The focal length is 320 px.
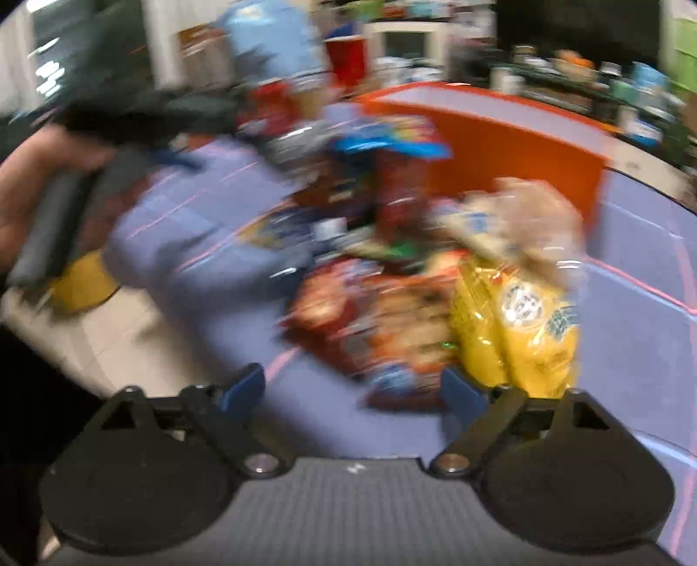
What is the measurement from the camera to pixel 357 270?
0.708ft

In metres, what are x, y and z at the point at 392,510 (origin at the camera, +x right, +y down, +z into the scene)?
(0.005, 0.036, 0.044)

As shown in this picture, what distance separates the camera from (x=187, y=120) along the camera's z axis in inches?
6.39

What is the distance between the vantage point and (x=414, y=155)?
219mm

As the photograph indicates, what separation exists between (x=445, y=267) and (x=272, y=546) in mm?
217

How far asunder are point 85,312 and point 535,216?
4.297 feet

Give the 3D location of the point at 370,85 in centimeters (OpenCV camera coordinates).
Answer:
(5.6, -114.2, 155.9)

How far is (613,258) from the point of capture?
0.260 meters

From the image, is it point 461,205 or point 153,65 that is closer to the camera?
point 461,205

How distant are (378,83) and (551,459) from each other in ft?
6.432

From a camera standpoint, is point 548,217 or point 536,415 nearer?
point 536,415

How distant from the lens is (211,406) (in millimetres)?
77

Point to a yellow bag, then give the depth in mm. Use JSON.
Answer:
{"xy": [518, 322], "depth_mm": 129}

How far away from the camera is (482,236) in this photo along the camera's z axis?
24.2 cm

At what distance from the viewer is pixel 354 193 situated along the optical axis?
26.8 cm

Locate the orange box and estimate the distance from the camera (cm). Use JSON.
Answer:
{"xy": [500, 144], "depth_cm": 26.1}

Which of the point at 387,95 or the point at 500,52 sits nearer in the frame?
the point at 387,95

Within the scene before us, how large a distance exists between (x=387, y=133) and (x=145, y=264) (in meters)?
0.288

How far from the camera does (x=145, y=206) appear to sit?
0.416 metres
